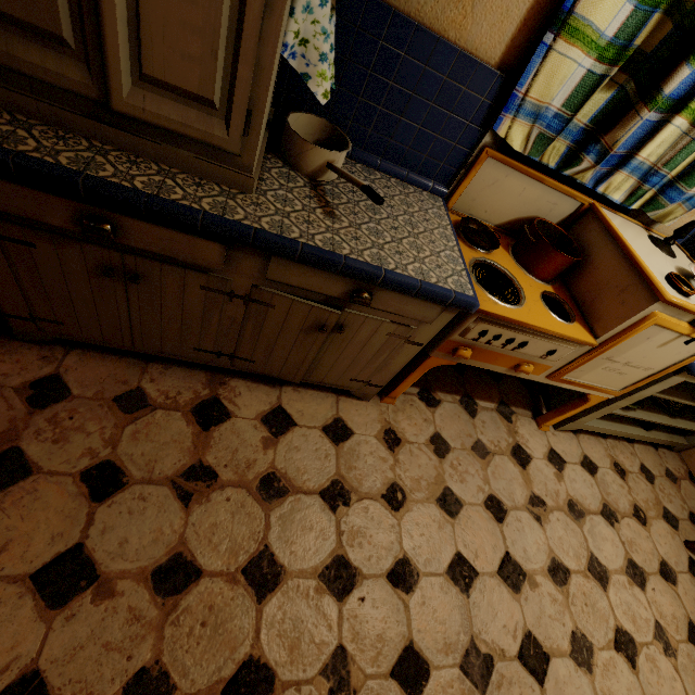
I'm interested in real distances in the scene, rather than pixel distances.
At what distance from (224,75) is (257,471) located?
49.3 inches

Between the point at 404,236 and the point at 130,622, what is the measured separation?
1454mm

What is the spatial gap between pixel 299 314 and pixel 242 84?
2.07 ft

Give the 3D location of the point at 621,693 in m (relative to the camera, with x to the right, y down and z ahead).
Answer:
(1.14, 1.44, 1.44)

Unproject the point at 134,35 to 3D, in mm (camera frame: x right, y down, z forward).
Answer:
(-443, -648, 721)

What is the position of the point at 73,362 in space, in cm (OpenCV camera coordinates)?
(-105, 6, 133)

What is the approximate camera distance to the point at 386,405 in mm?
1798

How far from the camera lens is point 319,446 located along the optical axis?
1.53 m

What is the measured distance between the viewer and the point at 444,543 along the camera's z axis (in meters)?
1.51

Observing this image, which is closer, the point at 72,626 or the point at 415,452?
the point at 72,626

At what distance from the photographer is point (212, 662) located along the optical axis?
102 cm

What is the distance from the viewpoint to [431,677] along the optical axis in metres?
1.21

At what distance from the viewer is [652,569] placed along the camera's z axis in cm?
189

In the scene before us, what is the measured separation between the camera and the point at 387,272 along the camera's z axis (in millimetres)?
1051

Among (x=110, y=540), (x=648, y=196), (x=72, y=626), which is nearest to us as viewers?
(x=72, y=626)

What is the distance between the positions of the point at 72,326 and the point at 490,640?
6.43 ft

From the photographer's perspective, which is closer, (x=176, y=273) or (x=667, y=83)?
(x=176, y=273)

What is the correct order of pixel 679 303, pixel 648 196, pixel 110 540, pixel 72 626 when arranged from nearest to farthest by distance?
pixel 72 626, pixel 110 540, pixel 679 303, pixel 648 196

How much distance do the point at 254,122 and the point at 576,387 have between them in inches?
71.2

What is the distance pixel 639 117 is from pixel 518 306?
0.75m

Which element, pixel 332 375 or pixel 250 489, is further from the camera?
pixel 332 375

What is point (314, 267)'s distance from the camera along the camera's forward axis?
3.40 ft

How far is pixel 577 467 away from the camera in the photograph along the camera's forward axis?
2104 mm
